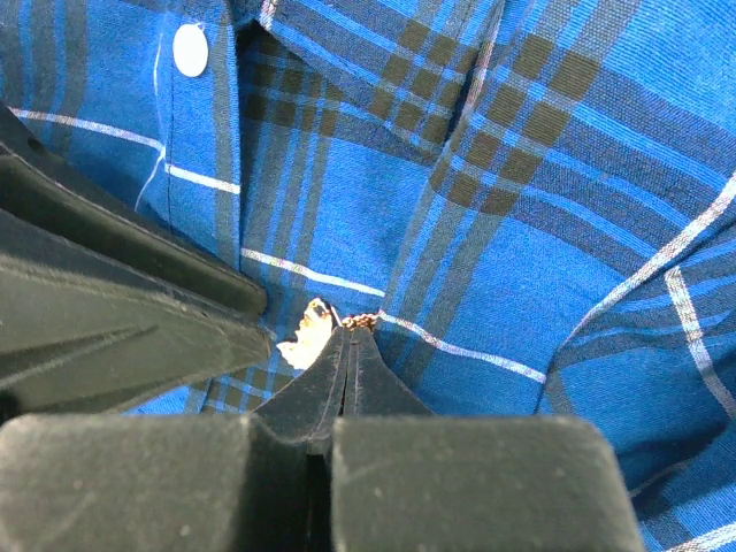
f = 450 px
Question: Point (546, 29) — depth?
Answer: roughly 9 centimeters

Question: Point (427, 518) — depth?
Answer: roughly 3 centimeters

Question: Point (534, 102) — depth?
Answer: roughly 10 centimeters

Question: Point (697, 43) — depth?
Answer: roughly 9 centimeters

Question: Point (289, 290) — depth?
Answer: roughly 15 centimeters

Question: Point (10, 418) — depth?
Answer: roughly 12 centimeters

